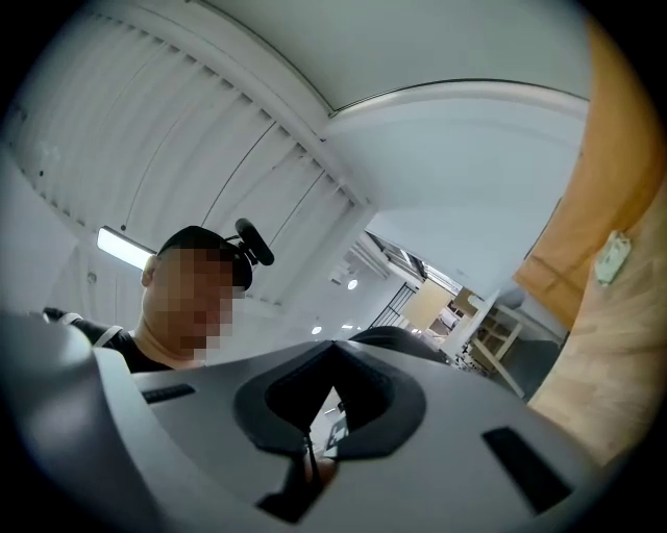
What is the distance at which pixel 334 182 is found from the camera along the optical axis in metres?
1.772

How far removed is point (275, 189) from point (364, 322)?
5.236 meters

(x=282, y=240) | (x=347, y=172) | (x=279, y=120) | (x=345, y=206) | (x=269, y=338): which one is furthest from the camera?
(x=269, y=338)

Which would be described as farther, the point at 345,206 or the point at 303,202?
the point at 345,206

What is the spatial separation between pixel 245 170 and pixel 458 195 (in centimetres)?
174.4

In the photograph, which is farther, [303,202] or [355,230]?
[355,230]

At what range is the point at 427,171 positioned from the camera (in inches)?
32.85

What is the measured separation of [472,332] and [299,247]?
2.510m

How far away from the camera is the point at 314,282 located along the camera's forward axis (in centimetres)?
203.3

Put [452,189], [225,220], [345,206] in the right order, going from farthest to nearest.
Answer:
[345,206] > [225,220] > [452,189]

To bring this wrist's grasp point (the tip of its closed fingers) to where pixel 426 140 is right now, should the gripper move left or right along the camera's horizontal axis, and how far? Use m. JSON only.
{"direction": "right", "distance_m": 0.501}

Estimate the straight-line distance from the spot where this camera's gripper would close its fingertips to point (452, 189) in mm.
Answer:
1160

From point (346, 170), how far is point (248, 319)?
234.6cm

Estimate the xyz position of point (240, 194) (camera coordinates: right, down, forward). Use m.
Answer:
(-0.907, -0.661, 1.323)

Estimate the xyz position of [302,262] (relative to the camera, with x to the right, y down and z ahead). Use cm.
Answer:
(-42.0, 1.1, 210.9)

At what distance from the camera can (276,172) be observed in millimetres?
1406

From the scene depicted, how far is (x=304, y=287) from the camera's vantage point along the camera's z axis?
208.3cm

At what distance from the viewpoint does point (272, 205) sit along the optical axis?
1546 mm

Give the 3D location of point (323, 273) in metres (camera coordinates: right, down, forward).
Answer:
(-0.131, 0.148, 2.047)

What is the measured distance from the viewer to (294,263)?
2.042 m

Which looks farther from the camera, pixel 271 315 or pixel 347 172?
pixel 271 315

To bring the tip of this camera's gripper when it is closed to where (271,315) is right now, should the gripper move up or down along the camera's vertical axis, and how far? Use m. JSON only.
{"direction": "down", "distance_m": 0.732}

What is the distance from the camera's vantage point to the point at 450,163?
2.144 ft

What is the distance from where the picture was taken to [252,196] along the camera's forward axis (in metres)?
1.397

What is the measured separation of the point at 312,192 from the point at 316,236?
574mm

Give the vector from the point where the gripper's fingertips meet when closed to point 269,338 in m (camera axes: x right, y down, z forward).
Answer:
(-1.060, 1.230, 2.244)

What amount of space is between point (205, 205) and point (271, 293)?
1.348 meters
